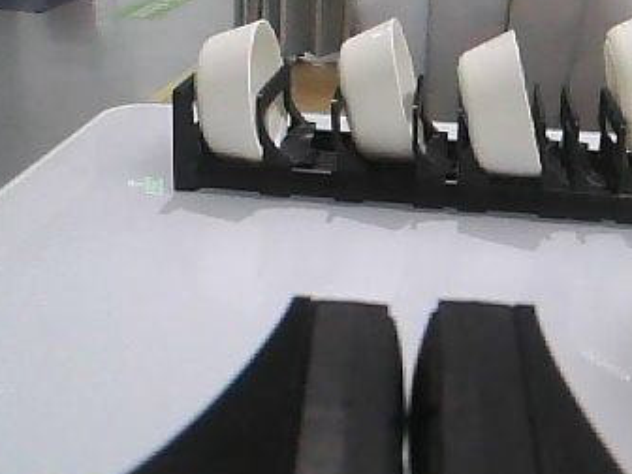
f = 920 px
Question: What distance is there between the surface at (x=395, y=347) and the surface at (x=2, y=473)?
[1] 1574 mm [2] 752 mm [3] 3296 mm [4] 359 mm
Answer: [4]

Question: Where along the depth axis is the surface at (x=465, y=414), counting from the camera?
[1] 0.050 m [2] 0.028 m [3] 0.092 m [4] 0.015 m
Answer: [3]

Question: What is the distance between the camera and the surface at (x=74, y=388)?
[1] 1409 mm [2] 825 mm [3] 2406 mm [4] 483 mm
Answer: [4]

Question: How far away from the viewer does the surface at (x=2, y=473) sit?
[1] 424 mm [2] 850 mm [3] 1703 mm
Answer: [1]

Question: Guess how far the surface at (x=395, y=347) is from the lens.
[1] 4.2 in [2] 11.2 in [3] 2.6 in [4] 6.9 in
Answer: [1]

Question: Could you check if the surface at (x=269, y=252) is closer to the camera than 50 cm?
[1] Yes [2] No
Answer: [2]

